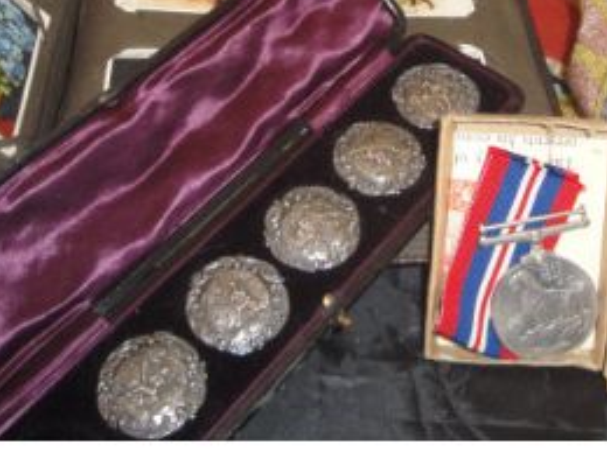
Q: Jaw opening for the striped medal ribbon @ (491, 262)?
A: 2.6 cm
